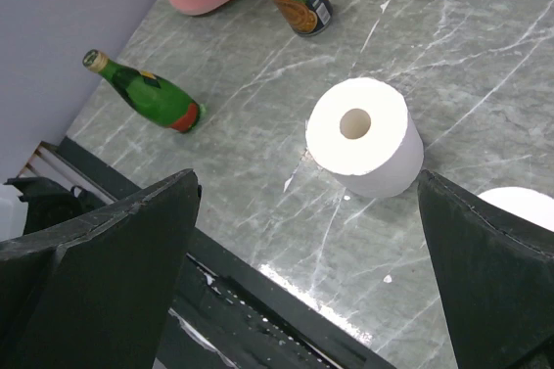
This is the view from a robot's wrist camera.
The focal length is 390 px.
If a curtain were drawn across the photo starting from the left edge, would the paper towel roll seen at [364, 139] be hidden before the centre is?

No

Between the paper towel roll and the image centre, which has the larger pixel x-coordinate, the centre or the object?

The object

